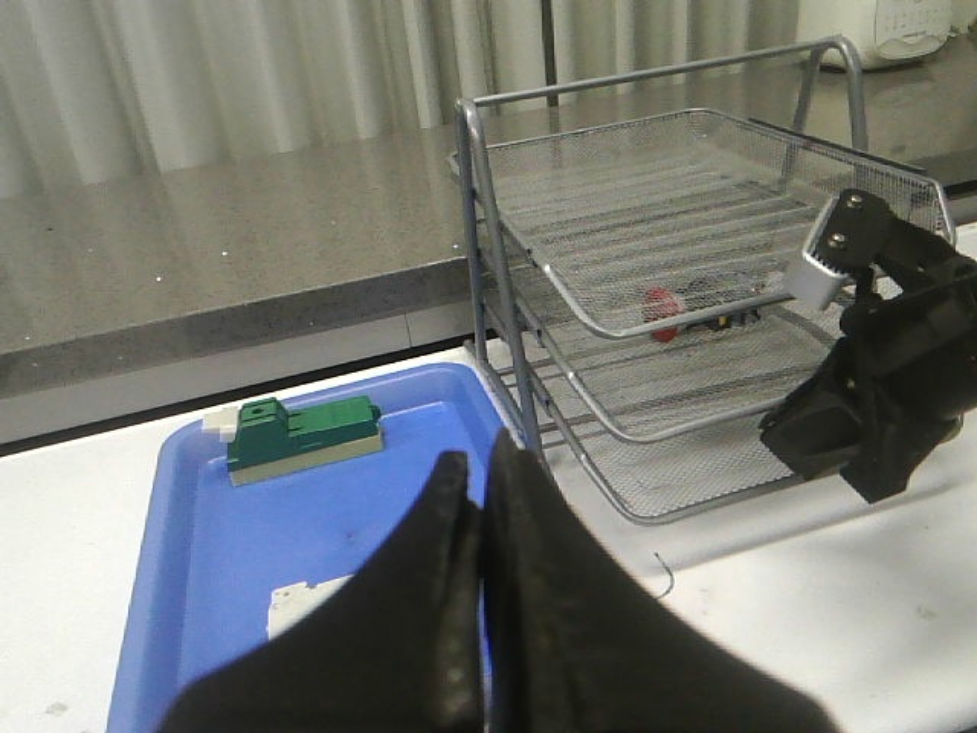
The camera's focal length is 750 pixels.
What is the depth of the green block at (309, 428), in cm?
56.9
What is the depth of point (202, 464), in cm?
61.0
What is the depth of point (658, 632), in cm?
6.8
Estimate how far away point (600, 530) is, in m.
0.499
